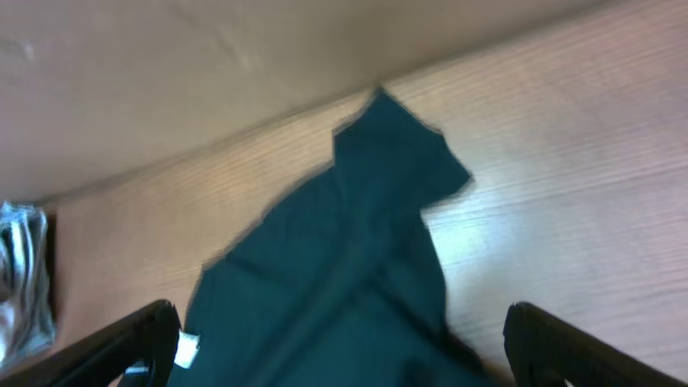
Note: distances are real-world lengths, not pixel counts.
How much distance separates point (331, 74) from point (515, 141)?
0.639ft

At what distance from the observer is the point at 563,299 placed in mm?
299

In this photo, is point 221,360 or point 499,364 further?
point 221,360

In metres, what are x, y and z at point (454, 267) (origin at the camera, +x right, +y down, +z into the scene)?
(0.109, 0.072, 0.334)

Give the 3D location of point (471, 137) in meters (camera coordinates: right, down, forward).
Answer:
(0.133, -0.056, 0.355)

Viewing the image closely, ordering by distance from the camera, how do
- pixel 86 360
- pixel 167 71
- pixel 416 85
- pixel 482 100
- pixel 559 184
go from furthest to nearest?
pixel 416 85, pixel 482 100, pixel 559 184, pixel 167 71, pixel 86 360

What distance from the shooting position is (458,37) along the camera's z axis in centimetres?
34.7

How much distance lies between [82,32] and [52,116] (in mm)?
127

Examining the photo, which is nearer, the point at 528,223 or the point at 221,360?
the point at 528,223

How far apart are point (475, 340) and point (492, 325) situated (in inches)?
0.82

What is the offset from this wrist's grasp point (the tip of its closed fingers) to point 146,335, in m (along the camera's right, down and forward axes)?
(-0.045, -0.001, -0.014)

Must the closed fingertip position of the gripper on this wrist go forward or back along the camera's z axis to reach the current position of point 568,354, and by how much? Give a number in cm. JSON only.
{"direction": "back", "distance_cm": 2.4}

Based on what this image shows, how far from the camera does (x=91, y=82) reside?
0.28 meters

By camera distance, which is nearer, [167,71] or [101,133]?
[167,71]

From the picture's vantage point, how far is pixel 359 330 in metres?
0.35

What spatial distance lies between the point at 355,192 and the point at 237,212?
0.15 m

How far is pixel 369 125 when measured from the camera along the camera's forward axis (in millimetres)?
395

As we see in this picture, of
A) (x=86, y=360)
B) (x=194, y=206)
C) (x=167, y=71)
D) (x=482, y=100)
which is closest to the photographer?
(x=86, y=360)

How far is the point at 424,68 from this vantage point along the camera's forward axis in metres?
0.39

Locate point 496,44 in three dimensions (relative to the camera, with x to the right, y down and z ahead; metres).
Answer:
(0.164, -0.156, 0.366)

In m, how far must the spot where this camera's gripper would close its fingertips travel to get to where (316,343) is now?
0.29

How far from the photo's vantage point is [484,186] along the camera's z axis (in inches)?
13.40

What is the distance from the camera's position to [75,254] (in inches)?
20.02

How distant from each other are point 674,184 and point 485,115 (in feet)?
0.54

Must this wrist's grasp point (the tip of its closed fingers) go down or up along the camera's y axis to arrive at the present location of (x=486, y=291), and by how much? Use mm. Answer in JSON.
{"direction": "down", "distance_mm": 57}

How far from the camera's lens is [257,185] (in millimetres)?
428

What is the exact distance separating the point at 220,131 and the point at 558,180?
0.37 meters
